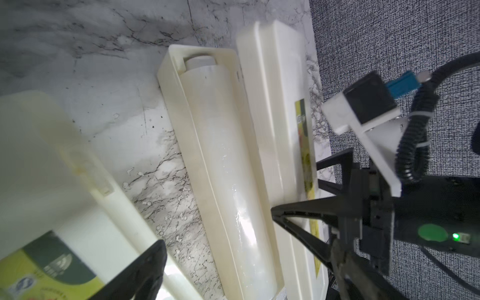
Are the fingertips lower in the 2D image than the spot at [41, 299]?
No.
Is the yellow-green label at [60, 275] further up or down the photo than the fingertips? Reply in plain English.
In the photo, the yellow-green label at [60, 275] appears further down.
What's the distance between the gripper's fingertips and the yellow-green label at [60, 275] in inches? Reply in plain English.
Distance is 4.3 inches.
